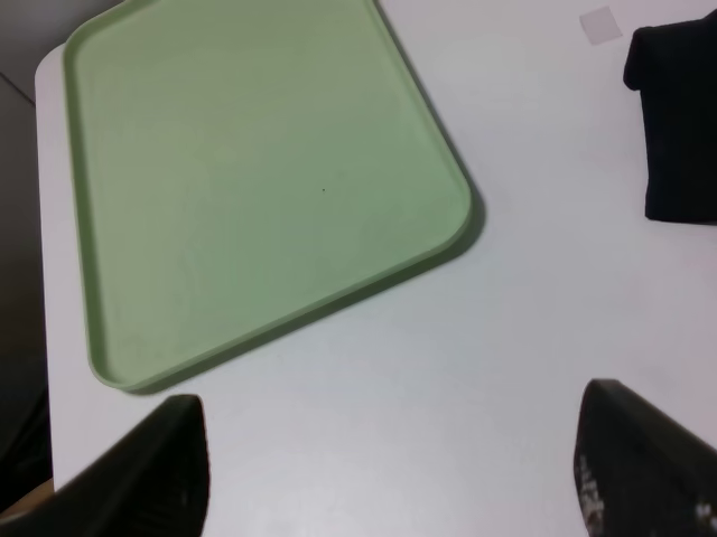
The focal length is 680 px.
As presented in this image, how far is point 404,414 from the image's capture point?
37.3 centimetres

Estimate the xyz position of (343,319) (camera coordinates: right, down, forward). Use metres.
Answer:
(-0.009, 0.033, 0.412)

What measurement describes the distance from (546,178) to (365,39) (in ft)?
0.605

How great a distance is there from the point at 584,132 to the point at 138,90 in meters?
0.356

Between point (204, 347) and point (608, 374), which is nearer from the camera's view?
point (608, 374)

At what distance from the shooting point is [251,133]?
1.645ft

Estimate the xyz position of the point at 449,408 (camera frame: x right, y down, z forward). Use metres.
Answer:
(0.049, 0.077, 0.367)

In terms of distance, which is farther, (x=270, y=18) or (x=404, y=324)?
(x=270, y=18)

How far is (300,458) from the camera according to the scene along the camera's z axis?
0.381 metres

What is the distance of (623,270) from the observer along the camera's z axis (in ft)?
1.220

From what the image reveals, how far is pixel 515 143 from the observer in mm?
431

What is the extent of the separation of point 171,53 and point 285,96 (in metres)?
0.130

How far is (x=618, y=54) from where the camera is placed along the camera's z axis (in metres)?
0.437

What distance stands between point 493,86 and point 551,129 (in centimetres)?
5.5

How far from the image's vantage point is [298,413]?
15.49 inches

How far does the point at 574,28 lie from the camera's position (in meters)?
0.459

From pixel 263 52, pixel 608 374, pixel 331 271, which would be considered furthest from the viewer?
pixel 263 52

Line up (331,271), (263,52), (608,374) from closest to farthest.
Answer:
(608,374)
(331,271)
(263,52)

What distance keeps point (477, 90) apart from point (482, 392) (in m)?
0.209

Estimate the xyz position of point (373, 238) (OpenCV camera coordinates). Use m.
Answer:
(0.010, -0.017, 0.426)

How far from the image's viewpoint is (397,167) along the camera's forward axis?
1.464 feet

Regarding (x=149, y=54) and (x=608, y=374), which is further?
(x=149, y=54)

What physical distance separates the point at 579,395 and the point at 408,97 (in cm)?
23.2
